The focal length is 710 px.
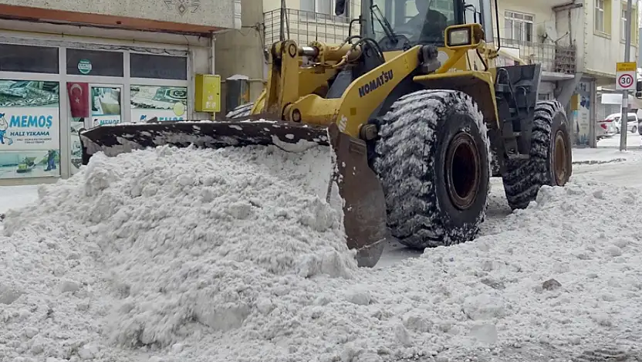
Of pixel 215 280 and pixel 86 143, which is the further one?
pixel 86 143

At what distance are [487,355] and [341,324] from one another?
74 cm

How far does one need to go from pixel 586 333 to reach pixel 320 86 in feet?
11.3

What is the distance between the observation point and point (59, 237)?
15.4 ft

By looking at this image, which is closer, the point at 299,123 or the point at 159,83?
the point at 299,123

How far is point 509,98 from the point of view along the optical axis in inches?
312

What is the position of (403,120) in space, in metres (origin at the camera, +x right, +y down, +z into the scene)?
(0.64, -0.47, 5.56)

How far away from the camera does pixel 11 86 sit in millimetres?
13166

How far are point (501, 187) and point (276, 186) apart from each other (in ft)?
21.8

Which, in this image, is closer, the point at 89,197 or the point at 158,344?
the point at 158,344

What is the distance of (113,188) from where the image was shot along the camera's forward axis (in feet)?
16.6

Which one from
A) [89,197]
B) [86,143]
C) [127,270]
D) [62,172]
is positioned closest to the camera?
[127,270]

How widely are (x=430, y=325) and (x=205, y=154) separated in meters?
2.23

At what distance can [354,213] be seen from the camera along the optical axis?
4985 millimetres

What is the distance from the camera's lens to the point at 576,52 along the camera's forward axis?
86.4 feet

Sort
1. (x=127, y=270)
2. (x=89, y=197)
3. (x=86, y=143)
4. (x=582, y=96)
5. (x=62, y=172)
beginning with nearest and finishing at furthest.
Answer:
1. (x=127, y=270)
2. (x=89, y=197)
3. (x=86, y=143)
4. (x=62, y=172)
5. (x=582, y=96)

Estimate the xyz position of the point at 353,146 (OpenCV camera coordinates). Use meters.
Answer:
(0.24, -0.25, 5.18)

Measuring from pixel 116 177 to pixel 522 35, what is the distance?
22.2m

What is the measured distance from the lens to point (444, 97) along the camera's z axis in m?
5.82

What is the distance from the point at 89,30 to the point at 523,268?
11.4m

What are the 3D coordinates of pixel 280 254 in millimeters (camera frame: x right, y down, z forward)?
(-242, 437, 4278)

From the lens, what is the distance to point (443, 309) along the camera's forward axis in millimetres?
4054

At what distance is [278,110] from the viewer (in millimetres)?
5993
